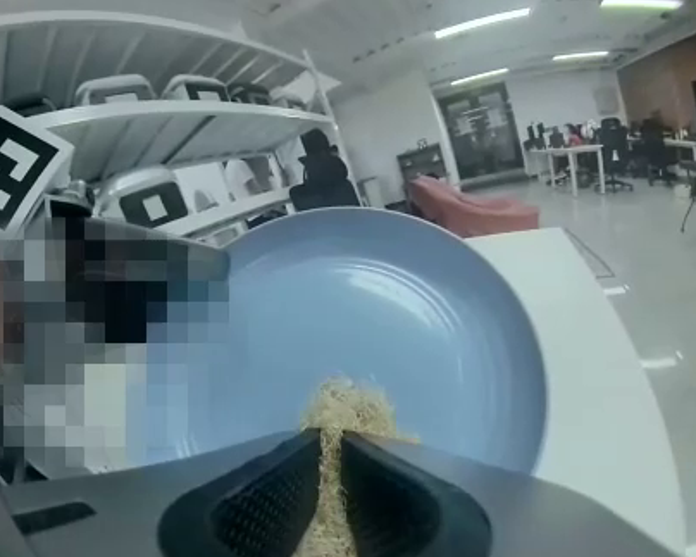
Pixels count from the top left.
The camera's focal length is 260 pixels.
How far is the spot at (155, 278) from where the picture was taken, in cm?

14.1

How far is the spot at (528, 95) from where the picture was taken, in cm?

419.2

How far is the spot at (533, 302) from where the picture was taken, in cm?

26.2

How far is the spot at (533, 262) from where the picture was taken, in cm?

33.5

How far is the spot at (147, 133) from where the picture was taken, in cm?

81.2

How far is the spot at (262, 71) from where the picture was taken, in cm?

142.8

